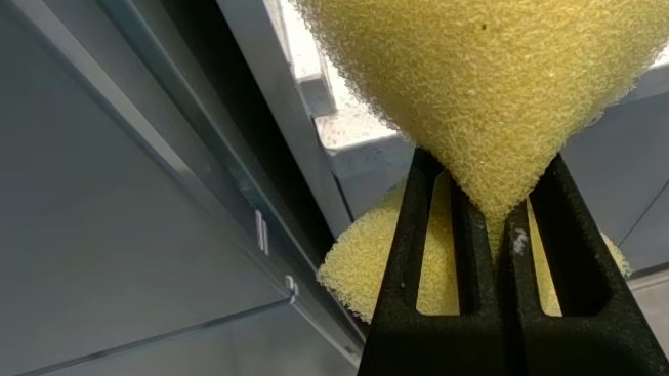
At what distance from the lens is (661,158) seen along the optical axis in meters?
0.559

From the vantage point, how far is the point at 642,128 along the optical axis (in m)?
0.491

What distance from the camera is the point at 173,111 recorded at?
303 mm

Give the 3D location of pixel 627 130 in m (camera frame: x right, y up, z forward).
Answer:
(0.226, 0.044, 0.488)

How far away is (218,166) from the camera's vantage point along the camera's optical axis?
35.7 cm

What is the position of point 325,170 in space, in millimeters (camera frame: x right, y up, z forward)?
(-5, 12, 423)

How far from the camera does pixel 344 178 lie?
406mm

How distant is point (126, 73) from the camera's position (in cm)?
25.8

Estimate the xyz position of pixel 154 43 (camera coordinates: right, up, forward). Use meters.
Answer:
(-0.069, 0.057, 0.267)

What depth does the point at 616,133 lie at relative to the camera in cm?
48.8

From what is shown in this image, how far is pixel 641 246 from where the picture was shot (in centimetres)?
88.3

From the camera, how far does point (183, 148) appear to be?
0.309 meters
